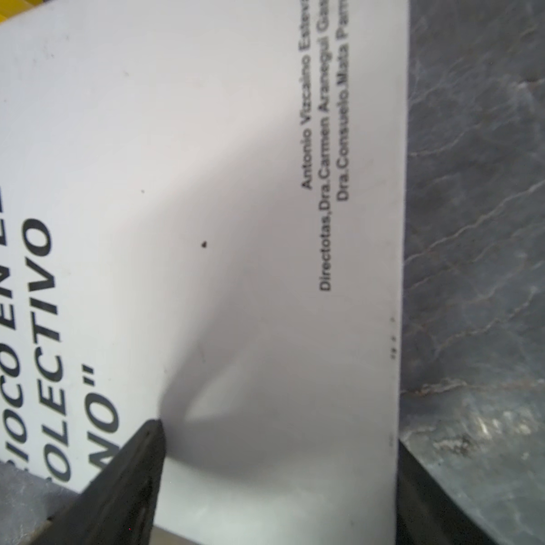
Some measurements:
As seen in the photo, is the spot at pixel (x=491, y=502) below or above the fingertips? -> below
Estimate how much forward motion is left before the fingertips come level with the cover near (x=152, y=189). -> 0.023 metres
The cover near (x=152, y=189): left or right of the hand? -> left
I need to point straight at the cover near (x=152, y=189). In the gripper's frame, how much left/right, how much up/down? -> left 0.029 metres and up 0.066 metres
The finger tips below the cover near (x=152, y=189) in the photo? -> yes
